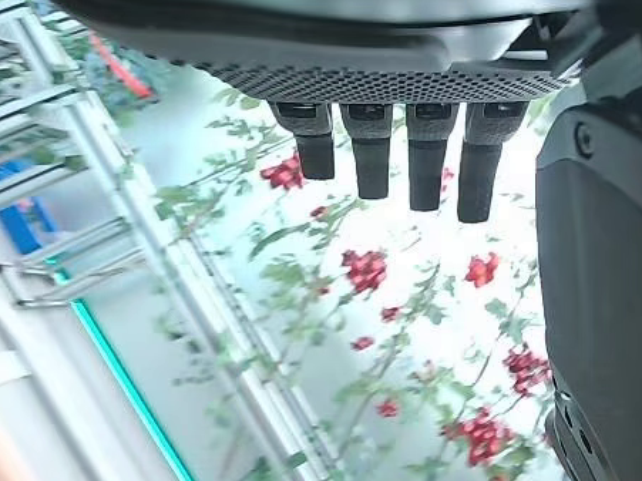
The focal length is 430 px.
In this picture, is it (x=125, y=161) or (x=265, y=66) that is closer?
(x=265, y=66)

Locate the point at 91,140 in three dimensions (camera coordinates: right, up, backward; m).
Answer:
(-0.360, 0.162, -0.765)

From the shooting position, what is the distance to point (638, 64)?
0.169 feet

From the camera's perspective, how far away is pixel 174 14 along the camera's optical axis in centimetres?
5.6

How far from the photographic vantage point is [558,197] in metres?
0.070

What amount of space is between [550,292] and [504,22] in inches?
2.12

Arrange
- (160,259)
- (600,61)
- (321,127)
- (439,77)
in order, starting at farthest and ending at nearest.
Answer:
(160,259) > (321,127) > (439,77) > (600,61)

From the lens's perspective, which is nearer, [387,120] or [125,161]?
[387,120]

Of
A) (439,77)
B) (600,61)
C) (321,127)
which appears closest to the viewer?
(600,61)

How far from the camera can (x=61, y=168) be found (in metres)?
0.883

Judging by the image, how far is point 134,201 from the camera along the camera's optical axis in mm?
743

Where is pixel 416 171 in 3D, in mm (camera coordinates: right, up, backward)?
(38, 28, -167)

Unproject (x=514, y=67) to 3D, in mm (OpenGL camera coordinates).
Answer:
(31, 28, -66)

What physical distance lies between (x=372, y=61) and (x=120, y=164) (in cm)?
77.1

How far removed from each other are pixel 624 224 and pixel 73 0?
0.080 m

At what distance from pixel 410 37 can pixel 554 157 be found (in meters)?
0.034

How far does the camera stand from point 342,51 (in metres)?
0.058

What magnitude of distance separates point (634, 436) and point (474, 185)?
10.4cm

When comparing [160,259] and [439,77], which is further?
[160,259]

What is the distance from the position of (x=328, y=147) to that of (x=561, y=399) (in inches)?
4.46

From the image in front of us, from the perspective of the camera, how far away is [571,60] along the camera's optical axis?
0.198 ft

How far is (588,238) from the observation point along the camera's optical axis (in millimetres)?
66

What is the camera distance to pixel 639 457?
0.073 meters
